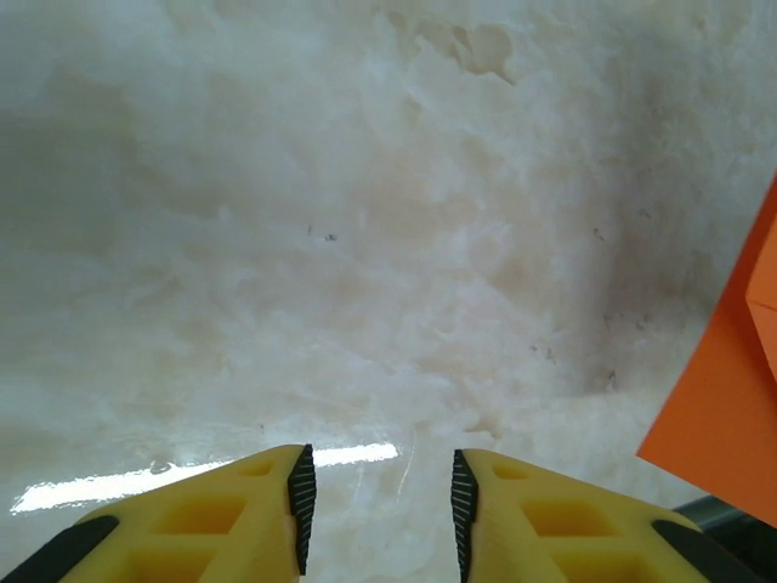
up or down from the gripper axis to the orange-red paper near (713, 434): Down
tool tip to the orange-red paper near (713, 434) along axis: 10.3 cm
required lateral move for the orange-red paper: Right
